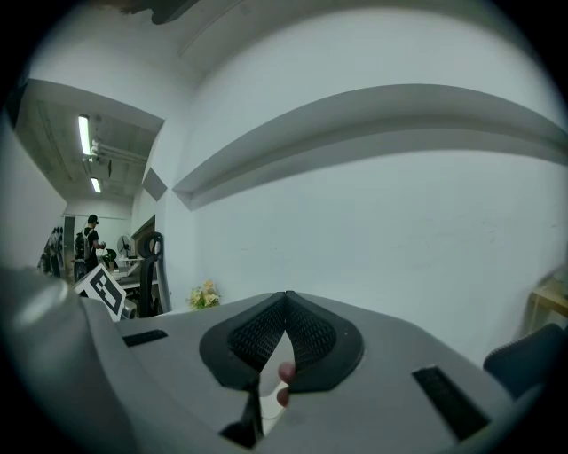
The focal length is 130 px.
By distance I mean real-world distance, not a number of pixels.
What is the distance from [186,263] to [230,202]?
583 mm

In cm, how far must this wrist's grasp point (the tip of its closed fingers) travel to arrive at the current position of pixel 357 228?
37.4

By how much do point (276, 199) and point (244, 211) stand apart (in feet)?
0.59

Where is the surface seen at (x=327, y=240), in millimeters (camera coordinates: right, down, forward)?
(142, 48, 436)

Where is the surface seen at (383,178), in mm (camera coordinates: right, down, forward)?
(316, -153, 357)

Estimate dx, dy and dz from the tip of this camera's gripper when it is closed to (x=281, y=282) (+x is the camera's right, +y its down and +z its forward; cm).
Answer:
(-0.5, 16.9, 40.0)

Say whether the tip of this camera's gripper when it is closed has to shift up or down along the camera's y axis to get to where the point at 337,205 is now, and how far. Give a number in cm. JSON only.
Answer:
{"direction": "up", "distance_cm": 12.4}

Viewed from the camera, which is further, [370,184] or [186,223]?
[186,223]

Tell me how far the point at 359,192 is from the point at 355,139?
0.20m

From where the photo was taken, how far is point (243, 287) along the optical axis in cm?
59.9

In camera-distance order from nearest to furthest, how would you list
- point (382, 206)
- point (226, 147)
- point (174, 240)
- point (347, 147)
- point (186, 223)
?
point (382, 206) < point (347, 147) < point (226, 147) < point (174, 240) < point (186, 223)

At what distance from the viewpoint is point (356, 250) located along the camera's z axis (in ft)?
1.28

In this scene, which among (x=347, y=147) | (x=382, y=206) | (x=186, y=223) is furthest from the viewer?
(x=186, y=223)

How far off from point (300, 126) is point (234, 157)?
13.03 inches

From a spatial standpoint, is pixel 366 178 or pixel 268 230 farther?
pixel 268 230

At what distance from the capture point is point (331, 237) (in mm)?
430

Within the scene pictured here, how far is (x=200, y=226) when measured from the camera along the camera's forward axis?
0.81 m

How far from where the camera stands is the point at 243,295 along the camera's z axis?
0.60 metres

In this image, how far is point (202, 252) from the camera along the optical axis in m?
0.78

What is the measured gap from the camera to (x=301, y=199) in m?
0.49

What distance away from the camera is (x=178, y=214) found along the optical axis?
80.7 cm

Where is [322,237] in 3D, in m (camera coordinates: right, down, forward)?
(0.128, 0.037, 0.444)

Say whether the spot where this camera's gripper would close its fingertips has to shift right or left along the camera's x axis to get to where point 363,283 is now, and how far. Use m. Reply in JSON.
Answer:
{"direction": "right", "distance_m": 0.256}

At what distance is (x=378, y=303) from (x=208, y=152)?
0.92 metres

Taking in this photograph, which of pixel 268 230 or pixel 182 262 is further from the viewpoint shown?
pixel 182 262

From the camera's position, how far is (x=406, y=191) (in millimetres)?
322

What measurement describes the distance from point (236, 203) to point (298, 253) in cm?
40.1
